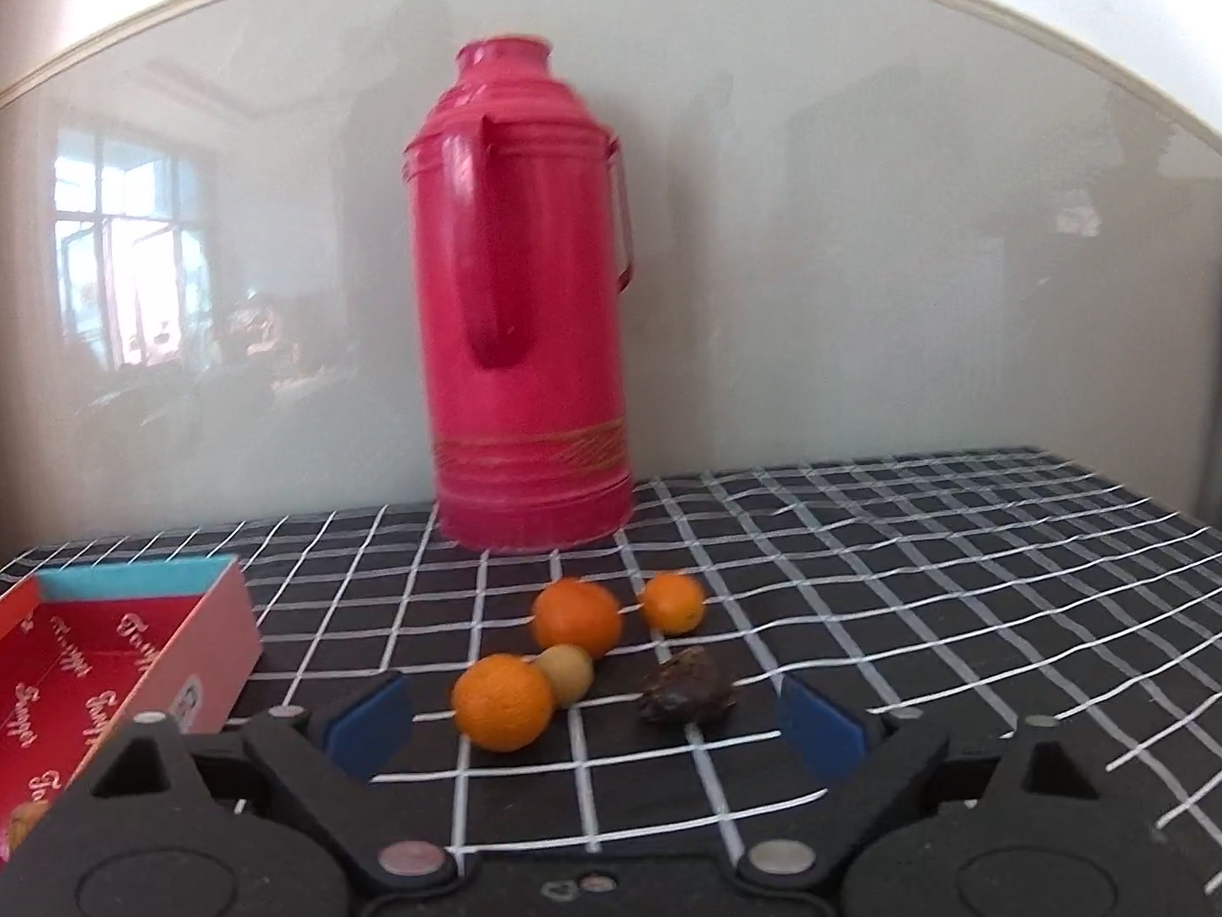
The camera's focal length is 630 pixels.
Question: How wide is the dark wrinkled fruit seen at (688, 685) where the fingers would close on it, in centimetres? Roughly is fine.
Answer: approximately 3 centimetres

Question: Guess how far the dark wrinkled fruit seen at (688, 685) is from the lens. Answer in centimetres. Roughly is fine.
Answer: approximately 24 centimetres

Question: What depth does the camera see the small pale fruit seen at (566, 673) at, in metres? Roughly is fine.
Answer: approximately 0.25 metres

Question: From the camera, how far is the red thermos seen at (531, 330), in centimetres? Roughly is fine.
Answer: approximately 36 centimetres

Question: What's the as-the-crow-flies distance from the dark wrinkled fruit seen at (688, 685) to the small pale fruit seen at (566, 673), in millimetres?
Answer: approximately 50 millimetres

